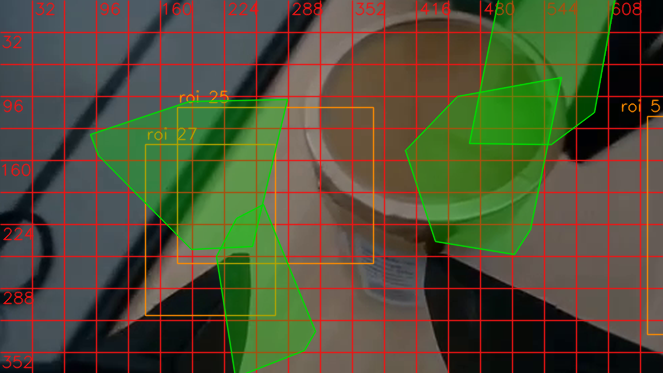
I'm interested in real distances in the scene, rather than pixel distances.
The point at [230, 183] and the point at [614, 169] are 7 in apart.
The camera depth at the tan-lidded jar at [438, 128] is 4 in.
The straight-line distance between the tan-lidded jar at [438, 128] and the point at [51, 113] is 68 in.
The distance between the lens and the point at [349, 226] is 4 in.
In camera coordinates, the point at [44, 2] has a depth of 68 in.
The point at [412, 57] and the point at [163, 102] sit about 58 in from each other.
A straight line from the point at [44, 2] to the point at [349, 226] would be 85 in long.
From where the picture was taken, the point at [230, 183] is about 9 in away.
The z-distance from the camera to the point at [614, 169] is 8 in.
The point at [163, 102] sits 57 in from the camera.
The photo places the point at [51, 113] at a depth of 58 in.
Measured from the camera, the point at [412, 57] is 4 in away.
